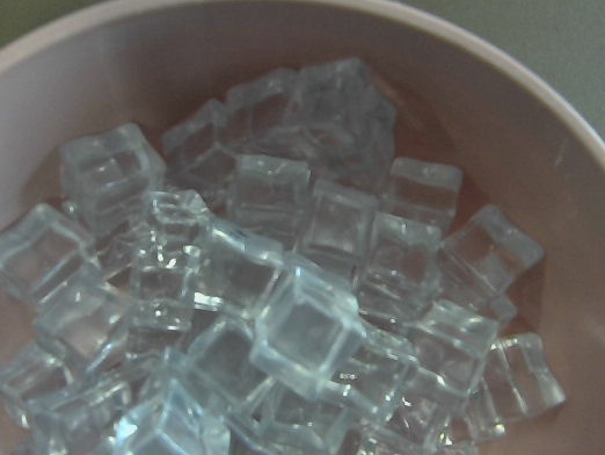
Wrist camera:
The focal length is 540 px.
### What distance separates the point at (522, 189) from the camera?
A: 15.1 centimetres
B: 4.0 centimetres
C: 7.8 centimetres
A

### Estimate the camera's range to the point at (256, 158).
A: 32.6 centimetres
B: 7.6 centimetres
C: 3.7 centimetres
D: 15.8 centimetres
D

### Compared with the point at (198, 238), is the point at (283, 377) farther from the camera?
A: Yes
B: No
B

### Looking at this photo, what's the depth of the point at (565, 312)?
A: 15.9 centimetres
B: 30.9 centimetres
A

### Not the pixel distance, the real one: how far is the point at (571, 268) from the point at (198, 238)?
A: 10.6 centimetres
B: 7.4 centimetres
A

### what is distance between the point at (565, 312) and the point at (256, 158)
A: 3.2 centimetres
B: 18.4 centimetres
C: 10.2 centimetres
D: 5.7 centimetres
C

